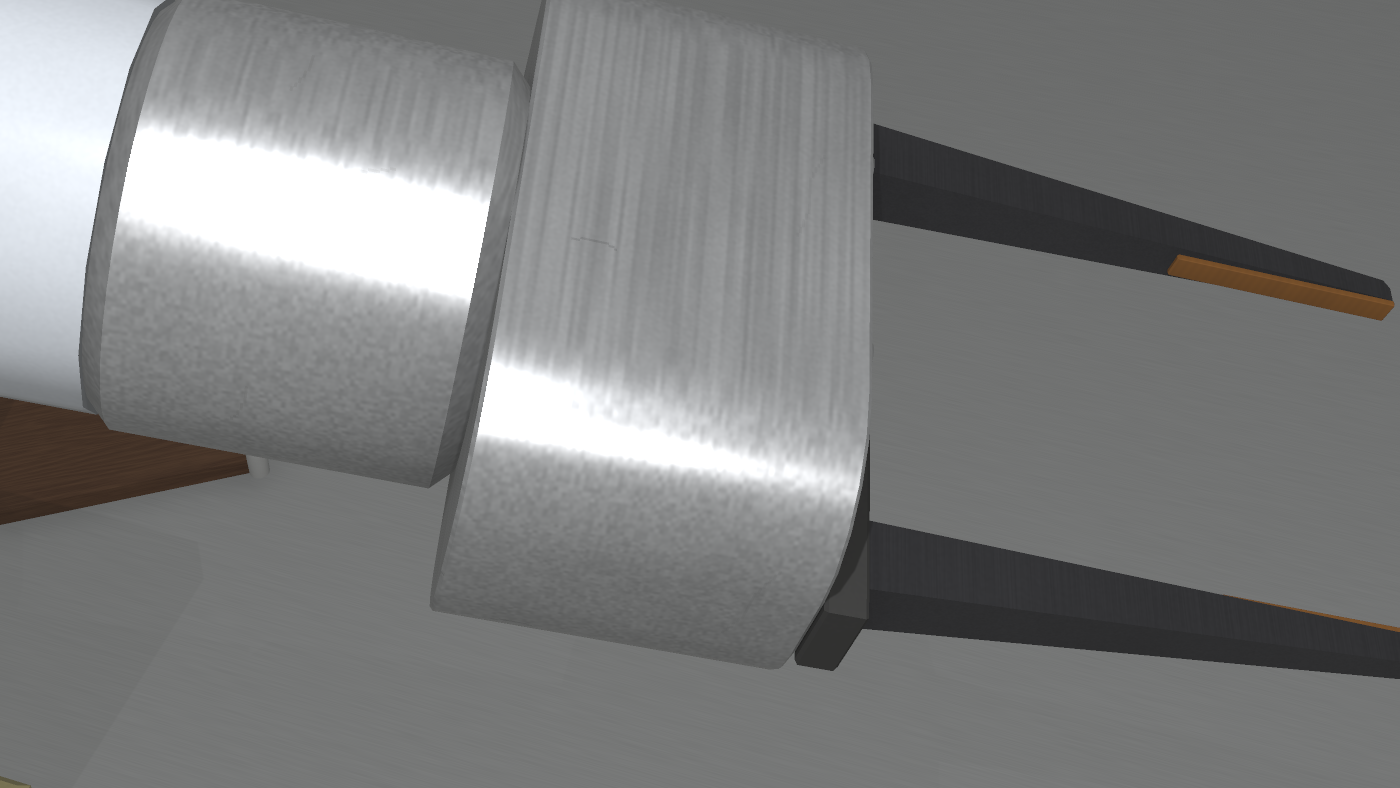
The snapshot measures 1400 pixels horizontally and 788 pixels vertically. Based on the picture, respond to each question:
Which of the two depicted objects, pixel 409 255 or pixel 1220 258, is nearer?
pixel 409 255

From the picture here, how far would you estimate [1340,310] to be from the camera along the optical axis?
0.30m

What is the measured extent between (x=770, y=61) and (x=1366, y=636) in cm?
11.7

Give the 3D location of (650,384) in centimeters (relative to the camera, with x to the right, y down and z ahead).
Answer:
(-0.6, -0.1, 22.5)

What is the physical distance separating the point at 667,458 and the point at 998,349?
1.57 metres

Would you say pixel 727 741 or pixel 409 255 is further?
pixel 727 741

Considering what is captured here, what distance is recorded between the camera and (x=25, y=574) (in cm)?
154.1

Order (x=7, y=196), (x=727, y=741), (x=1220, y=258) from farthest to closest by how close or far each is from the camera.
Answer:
(x=727, y=741) → (x=1220, y=258) → (x=7, y=196)

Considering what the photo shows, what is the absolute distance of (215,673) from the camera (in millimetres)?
1479

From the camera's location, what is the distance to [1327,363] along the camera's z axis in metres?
1.77

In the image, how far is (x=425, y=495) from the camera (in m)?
1.61

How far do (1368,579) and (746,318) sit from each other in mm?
1477

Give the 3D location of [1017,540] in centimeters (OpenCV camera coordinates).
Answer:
(27.6, 12.7, 160.2)

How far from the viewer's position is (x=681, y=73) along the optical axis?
256 millimetres

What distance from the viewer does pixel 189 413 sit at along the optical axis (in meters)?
0.24

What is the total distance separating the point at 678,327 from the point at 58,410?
1528 millimetres

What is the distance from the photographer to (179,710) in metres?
1.45

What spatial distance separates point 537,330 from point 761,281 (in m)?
0.03

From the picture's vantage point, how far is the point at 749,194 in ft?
0.81

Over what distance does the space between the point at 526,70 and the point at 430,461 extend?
0.07 m

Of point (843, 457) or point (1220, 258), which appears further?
point (1220, 258)

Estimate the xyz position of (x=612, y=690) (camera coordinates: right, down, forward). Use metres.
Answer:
(-0.070, 0.238, 1.481)

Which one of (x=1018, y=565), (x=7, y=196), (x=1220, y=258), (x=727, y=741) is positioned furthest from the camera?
(x=727, y=741)
